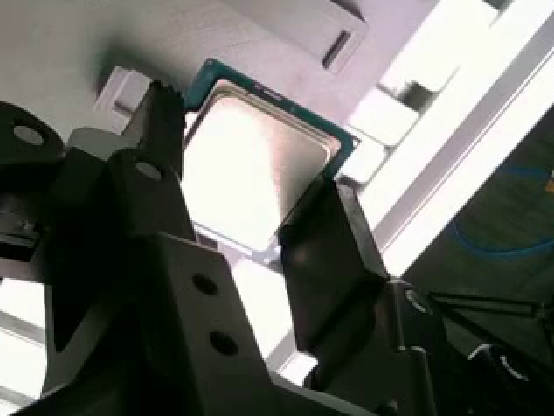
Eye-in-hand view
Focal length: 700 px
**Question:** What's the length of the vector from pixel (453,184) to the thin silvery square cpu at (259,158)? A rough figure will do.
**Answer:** About 13 cm

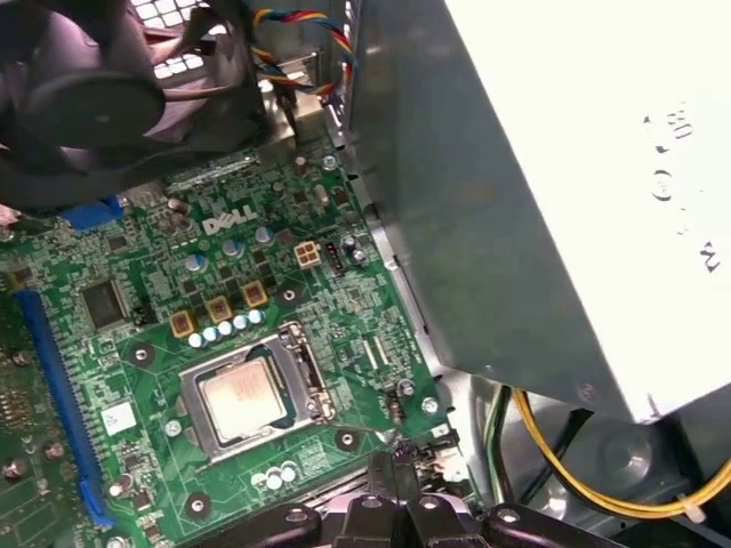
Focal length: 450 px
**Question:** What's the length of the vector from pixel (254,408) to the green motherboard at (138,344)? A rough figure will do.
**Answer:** About 6 cm

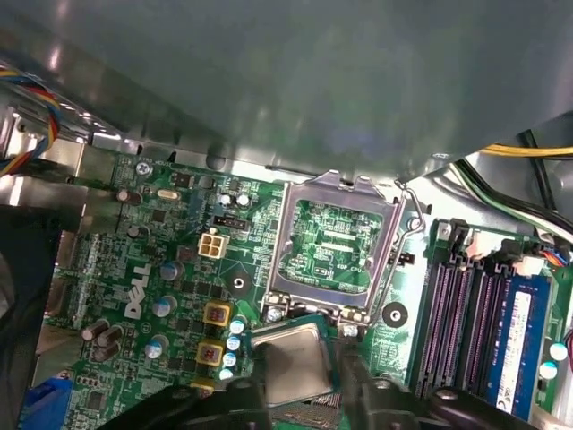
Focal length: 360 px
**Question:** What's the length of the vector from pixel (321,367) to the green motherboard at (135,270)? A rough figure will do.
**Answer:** About 10 cm

